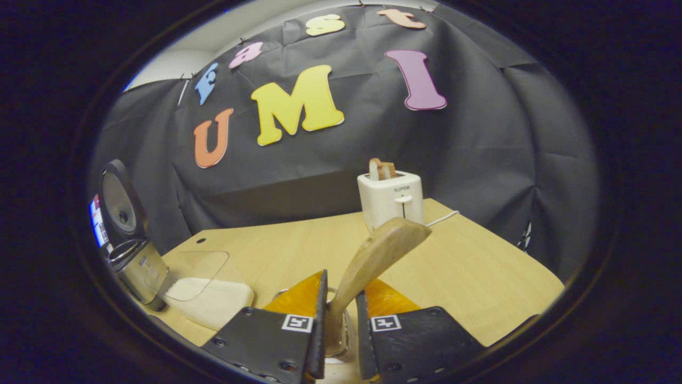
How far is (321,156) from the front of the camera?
0.58 m

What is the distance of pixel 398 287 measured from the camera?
25.6cm

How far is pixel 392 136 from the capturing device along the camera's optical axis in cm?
51.2

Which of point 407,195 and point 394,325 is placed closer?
point 394,325

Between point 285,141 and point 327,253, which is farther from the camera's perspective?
point 285,141

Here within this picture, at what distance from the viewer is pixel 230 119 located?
598 mm

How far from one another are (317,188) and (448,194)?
0.50 metres

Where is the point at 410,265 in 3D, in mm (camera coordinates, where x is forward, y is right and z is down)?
(305, 140, 127)

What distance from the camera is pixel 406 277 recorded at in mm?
277

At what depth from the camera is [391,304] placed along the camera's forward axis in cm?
8.6

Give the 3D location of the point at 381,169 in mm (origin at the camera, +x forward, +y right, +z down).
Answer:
(461, 119, -122)

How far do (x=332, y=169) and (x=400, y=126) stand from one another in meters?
0.29

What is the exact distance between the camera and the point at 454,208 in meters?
0.58

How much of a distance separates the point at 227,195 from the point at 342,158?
0.57 meters

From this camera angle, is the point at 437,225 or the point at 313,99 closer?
the point at 437,225

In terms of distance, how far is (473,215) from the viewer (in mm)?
555

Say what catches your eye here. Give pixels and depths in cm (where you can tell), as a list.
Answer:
- wire chopstick holder (346, 336)
- rice cooker (133, 266)
- tabletop (469, 272): 23.3 cm
- white toaster (391, 200): 38.5 cm
- wooden spoon (373, 261): 9.2 cm

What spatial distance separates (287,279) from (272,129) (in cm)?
58.6
